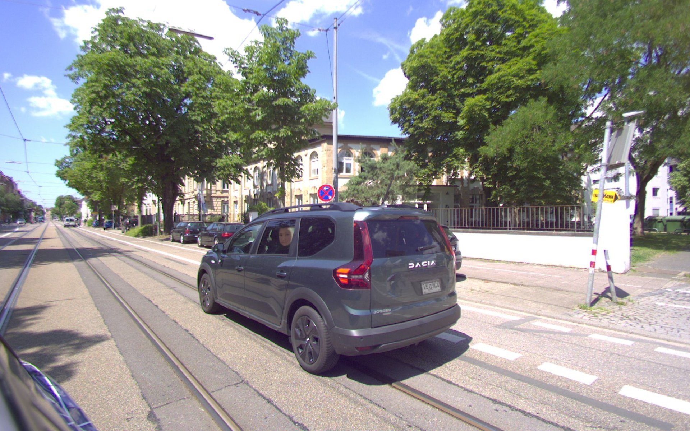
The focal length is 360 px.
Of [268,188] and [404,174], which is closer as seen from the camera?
[404,174]

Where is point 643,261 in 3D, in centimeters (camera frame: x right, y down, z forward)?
(930, 140, 1097)

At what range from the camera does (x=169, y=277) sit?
30.5 feet

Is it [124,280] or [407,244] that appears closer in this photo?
[407,244]

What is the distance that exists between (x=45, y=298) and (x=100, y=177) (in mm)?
49163

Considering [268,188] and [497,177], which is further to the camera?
[268,188]

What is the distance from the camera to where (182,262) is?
12.8 meters

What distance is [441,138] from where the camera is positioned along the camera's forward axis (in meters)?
23.9

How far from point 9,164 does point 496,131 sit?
62.5 metres

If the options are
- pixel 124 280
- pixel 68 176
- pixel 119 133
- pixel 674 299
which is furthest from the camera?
pixel 68 176

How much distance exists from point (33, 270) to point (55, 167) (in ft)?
213

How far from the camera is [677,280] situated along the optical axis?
820cm

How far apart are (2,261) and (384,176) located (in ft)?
61.2

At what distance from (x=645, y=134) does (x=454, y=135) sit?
343 inches

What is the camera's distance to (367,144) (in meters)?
29.7

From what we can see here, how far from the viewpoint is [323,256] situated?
13.9ft

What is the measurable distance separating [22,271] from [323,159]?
21.1 m

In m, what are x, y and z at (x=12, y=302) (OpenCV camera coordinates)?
(-5.90, 1.55, 6.46)

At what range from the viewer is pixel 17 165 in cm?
5031

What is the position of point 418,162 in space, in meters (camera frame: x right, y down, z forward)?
(5.04, -3.24, 23.06)

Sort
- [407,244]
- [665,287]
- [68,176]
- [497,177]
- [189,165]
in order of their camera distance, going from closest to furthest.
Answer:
[407,244]
[665,287]
[497,177]
[189,165]
[68,176]

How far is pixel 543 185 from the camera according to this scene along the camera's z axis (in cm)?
1841

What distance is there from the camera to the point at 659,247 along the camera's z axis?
1405 centimetres
